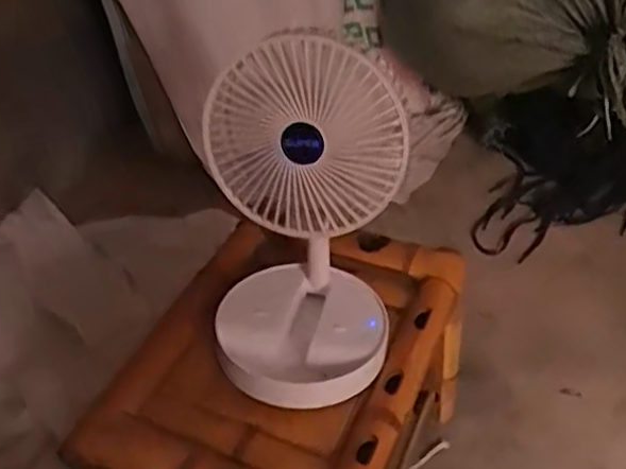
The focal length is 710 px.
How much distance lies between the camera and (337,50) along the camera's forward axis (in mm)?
502

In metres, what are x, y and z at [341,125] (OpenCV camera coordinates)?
(0.022, -0.084, 0.554)

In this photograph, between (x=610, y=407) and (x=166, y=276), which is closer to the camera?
(x=610, y=407)

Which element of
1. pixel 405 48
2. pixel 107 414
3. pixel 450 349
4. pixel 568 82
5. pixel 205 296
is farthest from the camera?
pixel 405 48

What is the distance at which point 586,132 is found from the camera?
117.2 cm

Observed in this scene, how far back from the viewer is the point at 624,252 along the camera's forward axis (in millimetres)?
1118

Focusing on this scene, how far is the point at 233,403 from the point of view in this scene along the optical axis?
2.090 ft

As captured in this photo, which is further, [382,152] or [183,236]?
[183,236]

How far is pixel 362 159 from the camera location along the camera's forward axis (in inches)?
21.78

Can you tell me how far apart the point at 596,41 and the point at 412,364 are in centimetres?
62.7

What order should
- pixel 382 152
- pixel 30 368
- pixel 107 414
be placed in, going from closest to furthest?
1. pixel 382 152
2. pixel 107 414
3. pixel 30 368

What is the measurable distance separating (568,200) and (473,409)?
1.583 feet

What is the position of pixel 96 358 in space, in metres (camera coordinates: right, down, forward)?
(-0.297, 0.170, 0.980)

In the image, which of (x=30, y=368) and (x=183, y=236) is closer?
(x=30, y=368)

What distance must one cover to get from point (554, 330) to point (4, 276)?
0.75m

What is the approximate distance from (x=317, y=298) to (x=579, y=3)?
67.1 cm

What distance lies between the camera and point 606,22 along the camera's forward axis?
39.22 inches

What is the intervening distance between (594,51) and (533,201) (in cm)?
31.7

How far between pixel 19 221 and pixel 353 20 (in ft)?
2.15

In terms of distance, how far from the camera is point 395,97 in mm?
513

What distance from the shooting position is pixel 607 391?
952mm

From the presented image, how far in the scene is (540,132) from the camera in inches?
48.22

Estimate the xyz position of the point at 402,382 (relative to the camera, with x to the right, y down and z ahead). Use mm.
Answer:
(80, 134, 643)
